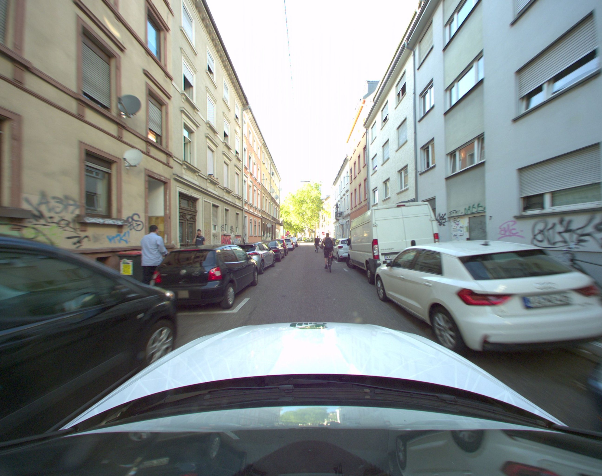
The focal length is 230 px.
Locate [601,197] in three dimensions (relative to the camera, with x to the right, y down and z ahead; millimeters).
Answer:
(5888, -768, 4476)

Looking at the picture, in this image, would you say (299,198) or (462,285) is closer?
(462,285)

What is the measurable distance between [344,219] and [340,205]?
6.73 m

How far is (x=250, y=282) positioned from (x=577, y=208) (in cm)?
866

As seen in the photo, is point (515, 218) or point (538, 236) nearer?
point (538, 236)

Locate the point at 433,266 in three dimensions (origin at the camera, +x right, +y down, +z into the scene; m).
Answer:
(1.98, 0.45, 3.48)

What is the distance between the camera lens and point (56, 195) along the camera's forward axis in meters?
5.47

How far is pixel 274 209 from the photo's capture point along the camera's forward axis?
140ft

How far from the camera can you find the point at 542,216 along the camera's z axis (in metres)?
5.59

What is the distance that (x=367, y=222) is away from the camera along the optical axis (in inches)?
286

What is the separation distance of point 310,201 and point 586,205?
70832 millimetres

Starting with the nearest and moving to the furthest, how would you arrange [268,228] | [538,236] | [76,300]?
[76,300] → [538,236] → [268,228]

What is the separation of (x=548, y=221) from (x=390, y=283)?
4.31 meters

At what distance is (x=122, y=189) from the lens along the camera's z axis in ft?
24.3

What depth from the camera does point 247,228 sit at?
23169 millimetres

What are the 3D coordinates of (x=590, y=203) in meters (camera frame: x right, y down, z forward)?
(6.02, -0.69, 4.75)

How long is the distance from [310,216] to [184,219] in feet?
208

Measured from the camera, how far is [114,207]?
7.19m

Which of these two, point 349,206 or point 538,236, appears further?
point 349,206

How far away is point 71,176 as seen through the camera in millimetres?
5829

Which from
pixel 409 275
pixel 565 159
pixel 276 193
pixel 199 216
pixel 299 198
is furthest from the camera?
pixel 299 198

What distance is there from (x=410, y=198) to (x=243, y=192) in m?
14.9

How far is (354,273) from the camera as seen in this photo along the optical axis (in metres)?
10.0
